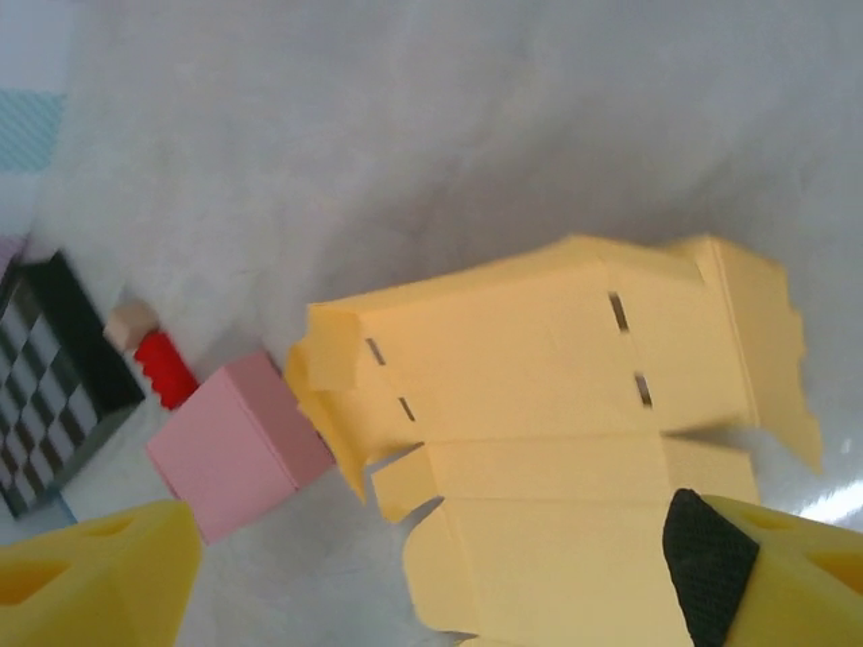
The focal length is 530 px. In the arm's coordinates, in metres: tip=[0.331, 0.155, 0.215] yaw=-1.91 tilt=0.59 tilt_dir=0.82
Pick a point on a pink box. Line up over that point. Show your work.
Pink box: pixel (236, 445)
Spot straight below the gripper: (635, 323)
Gap right in the picture ≈ -0.263 m
Gap up in the picture ≈ -0.116 m
Picture right, in the arm's axes = (cos(yaw), sin(yaw)) = (cos(-1.91), sin(-1.91)) = (-0.333, -0.943)
Picture up, in the arm's axes = (-sin(yaw), cos(yaw)) = (0.943, -0.333)
Move = gap right × picture right + gap up × picture up = -0.263 × (-0.333, -0.943) + (-0.116) × (0.943, -0.333) = (-0.022, 0.287) m
Target = tip + move = (0.331, 0.155) + (-0.022, 0.287) = (0.309, 0.442) m
Distance to move = √((-0.022)² + 0.287²) = 0.288 m
Lined up to begin with (within 0.02 m)? 0.288 ≥ 0.02, so no
